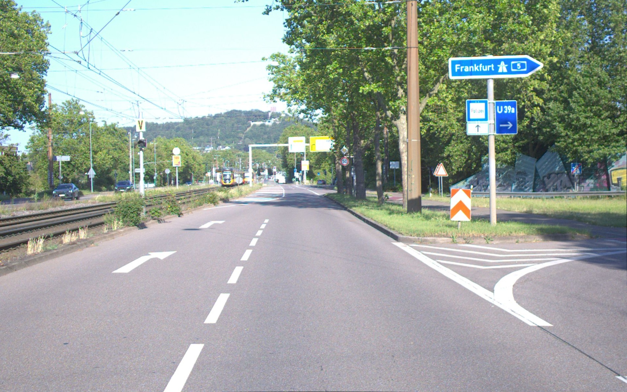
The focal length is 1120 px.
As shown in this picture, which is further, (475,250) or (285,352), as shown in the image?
(475,250)

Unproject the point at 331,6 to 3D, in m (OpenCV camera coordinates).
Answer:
(0.83, -7.56, 45.84)

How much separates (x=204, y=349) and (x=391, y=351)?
1.70 m

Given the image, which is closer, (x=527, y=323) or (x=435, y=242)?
(x=527, y=323)

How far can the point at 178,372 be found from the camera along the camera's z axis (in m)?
8.89

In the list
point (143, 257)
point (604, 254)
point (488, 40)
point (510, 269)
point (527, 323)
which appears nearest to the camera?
point (527, 323)

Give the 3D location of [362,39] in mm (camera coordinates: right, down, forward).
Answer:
(2231, -6627, 48988)

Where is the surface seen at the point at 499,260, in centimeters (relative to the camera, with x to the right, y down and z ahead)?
(360, 129, 2140)

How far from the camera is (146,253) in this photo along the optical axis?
22.5 meters

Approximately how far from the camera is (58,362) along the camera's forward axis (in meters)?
9.36

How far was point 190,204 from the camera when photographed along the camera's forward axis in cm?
4339

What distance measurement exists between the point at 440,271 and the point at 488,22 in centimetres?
2419

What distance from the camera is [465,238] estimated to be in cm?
2597

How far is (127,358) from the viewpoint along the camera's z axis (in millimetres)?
9600

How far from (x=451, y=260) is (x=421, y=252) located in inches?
81.2

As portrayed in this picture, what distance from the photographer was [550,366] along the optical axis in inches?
374

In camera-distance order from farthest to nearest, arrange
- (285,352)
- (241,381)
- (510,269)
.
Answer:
(510,269) > (285,352) > (241,381)

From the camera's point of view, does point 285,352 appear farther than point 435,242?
No

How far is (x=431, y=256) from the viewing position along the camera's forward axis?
73.1 feet

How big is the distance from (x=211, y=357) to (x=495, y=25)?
107ft

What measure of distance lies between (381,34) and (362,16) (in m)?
4.01

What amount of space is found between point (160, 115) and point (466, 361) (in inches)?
1094

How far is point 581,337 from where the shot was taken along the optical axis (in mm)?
11222
